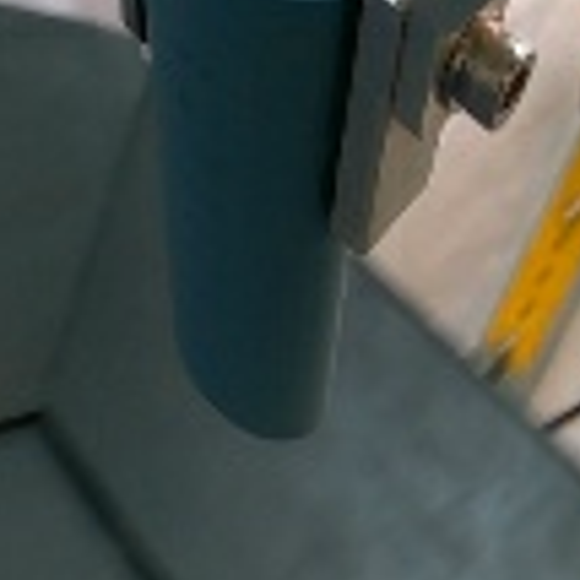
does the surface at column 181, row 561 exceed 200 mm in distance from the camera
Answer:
Yes.
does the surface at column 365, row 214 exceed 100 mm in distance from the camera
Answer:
Yes.
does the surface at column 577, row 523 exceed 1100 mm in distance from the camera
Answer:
No.
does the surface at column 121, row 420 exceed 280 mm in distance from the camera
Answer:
Yes.
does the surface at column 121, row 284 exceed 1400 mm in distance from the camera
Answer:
No.
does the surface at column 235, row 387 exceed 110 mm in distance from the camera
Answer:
Yes.
